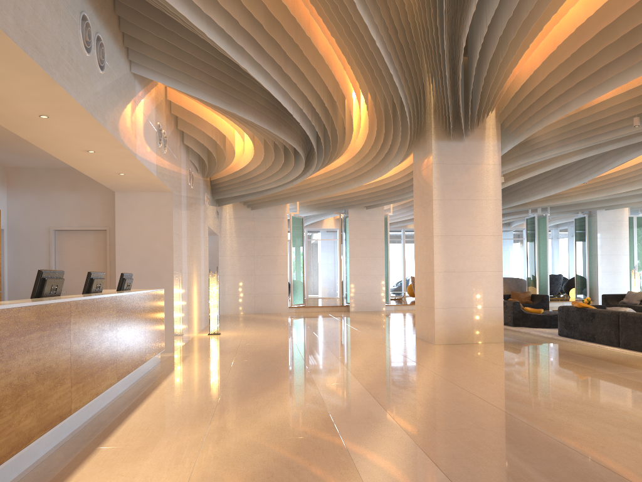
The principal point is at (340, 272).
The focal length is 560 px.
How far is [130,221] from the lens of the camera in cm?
894

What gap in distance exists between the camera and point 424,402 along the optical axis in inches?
205

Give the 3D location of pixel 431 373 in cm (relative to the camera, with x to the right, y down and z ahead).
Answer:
(111, 122, 674)

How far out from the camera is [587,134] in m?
9.81

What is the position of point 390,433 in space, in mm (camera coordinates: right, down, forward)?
(382, 1208, 4196)

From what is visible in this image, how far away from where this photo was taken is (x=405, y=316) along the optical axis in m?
16.4

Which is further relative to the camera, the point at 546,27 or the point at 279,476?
the point at 546,27

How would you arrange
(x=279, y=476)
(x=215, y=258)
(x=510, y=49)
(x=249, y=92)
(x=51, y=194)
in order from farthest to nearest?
(x=215, y=258) → (x=51, y=194) → (x=249, y=92) → (x=510, y=49) → (x=279, y=476)

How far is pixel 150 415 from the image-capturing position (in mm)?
4839

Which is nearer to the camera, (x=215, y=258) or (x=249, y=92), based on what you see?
(x=249, y=92)

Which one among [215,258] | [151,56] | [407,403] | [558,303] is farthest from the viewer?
[558,303]

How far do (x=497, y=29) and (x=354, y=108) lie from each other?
600 centimetres

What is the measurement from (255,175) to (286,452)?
35.7ft

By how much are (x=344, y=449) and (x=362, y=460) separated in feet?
0.84

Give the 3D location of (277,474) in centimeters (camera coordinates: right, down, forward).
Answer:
(-38, 121, 335)

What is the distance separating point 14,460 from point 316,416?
2.25 m

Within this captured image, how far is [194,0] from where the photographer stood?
15.8ft

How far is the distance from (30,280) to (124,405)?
4.83 metres

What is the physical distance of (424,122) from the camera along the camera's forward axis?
10034mm

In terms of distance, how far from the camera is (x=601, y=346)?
894 centimetres

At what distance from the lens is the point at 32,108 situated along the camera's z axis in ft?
15.0

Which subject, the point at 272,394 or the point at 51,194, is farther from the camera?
the point at 51,194

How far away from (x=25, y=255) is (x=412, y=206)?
14.1m
